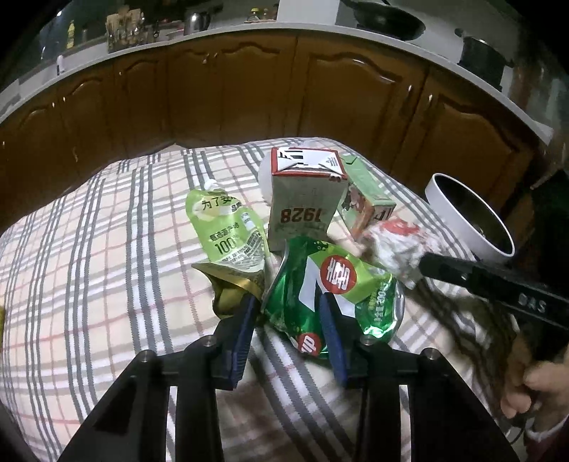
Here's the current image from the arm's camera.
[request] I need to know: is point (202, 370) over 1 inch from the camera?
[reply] Yes.
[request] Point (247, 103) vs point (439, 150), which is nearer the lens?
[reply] Of point (439, 150) and point (247, 103), the one nearer the lens is point (439, 150).
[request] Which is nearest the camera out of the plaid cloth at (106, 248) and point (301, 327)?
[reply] Checking the plaid cloth at (106, 248) against point (301, 327), the one with less depth is point (301, 327).
